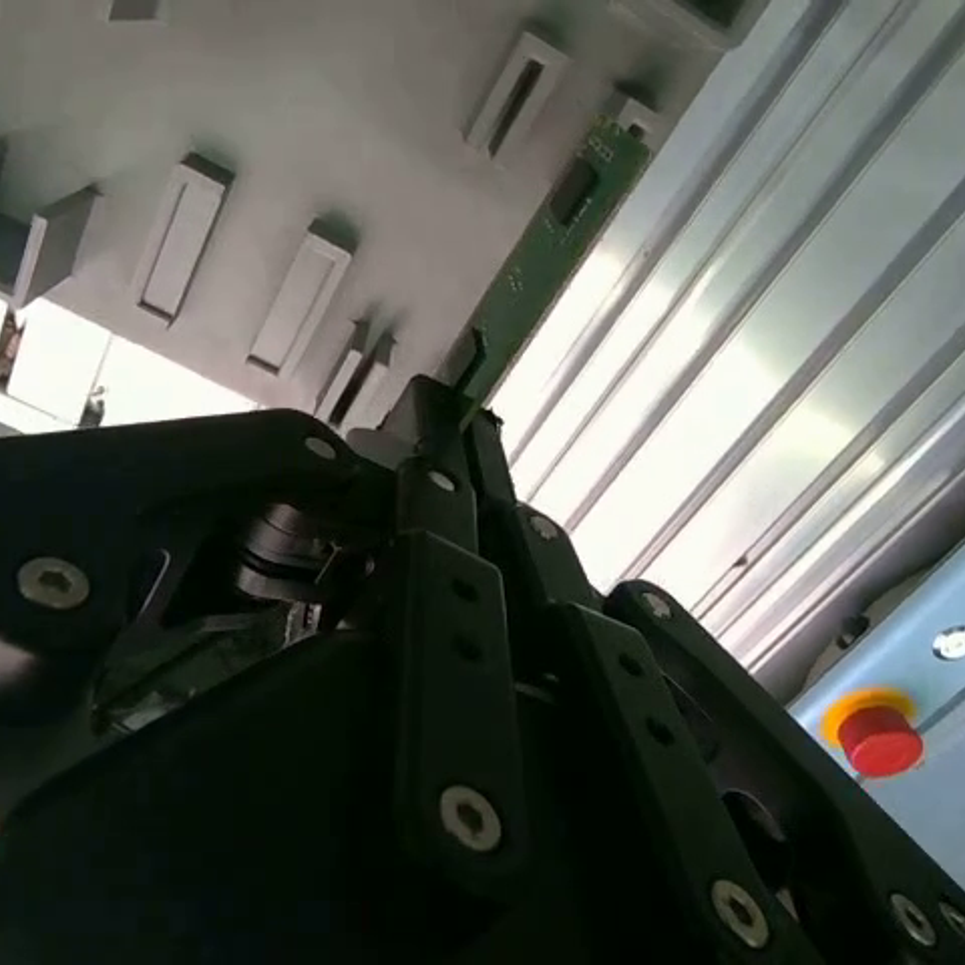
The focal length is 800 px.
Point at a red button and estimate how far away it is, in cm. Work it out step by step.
Location: (883, 744)
Edges: (856, 712), (901, 771)
Apparent size = √((901 − 856)² + (771 − 712)²) = 74 px
Physical size ≈ 2.9 cm
Distance = focal length × physical size / apparent size = 800 × 2.9 / 74 = 31.4 cm
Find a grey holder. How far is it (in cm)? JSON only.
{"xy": [17, 260], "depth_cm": 26.8}
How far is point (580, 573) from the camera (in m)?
0.120
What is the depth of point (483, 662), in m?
0.082
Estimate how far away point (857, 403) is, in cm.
30.7
